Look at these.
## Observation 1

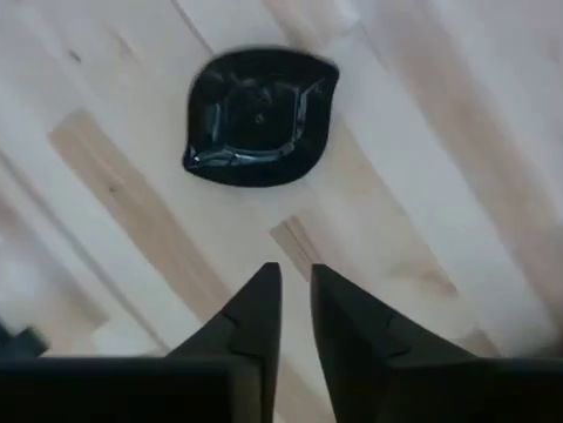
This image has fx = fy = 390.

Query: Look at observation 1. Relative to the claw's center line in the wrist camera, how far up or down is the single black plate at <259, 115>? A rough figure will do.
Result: Up by 0.03 metres.
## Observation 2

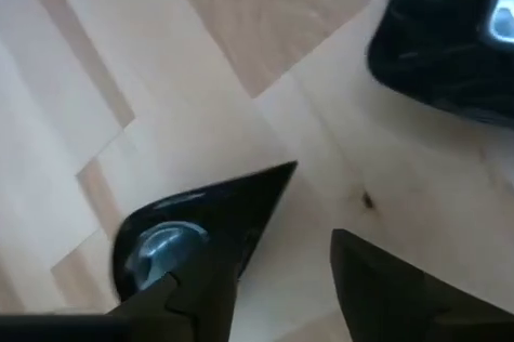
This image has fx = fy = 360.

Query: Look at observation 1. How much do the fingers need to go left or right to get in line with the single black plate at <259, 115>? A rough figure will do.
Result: Left by 0.01 metres.
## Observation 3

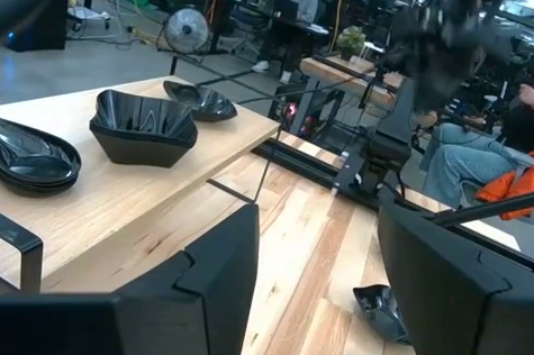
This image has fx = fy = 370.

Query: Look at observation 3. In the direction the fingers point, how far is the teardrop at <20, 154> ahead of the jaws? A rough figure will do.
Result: 0.15 metres.
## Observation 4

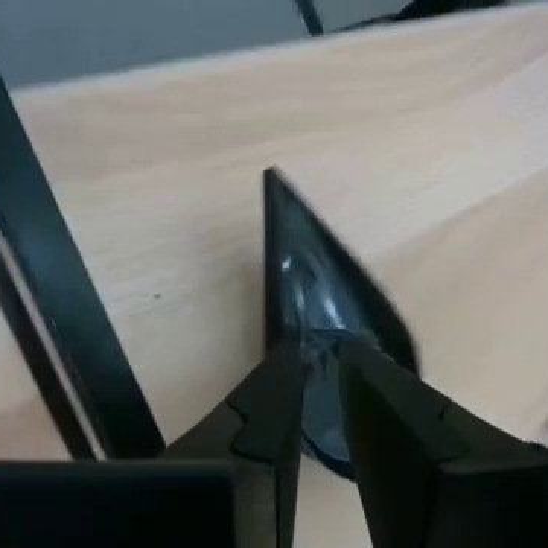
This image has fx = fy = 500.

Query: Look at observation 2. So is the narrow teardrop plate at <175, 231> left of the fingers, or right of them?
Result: Left.
